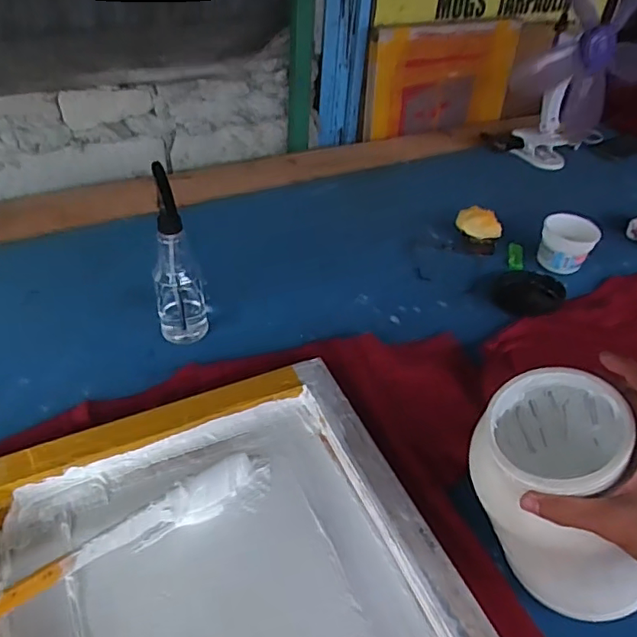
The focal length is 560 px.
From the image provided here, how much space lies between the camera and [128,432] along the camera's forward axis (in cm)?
66.8

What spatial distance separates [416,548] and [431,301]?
447 millimetres

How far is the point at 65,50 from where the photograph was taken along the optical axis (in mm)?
1130

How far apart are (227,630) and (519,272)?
28.11 inches

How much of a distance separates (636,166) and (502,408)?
1.23m

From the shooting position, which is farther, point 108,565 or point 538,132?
point 538,132

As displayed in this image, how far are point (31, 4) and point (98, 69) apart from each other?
0.15 meters

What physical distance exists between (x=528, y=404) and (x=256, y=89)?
3.520 feet

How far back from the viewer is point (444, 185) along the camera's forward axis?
124.8 cm

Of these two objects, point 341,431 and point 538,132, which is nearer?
point 341,431

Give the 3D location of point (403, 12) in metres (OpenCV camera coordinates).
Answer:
(0.201, -0.723, 1.316)

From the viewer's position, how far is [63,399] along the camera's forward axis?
2.436 ft

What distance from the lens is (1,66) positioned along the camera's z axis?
1095mm

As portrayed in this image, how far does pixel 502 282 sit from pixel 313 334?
353 millimetres

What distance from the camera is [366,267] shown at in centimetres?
101.0

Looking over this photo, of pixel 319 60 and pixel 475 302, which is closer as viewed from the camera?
pixel 475 302

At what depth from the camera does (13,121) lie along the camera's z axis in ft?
3.76

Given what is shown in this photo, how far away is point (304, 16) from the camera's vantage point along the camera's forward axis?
4.021 ft

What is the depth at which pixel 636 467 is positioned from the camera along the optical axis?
1.272ft

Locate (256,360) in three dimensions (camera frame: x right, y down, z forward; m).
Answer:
(-0.086, 0.059, 0.770)

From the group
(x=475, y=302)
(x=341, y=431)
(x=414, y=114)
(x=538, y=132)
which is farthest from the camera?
(x=414, y=114)

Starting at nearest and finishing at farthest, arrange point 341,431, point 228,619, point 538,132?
point 228,619, point 341,431, point 538,132

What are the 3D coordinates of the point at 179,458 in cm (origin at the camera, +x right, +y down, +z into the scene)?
(-17.1, 17.2, 68.2)
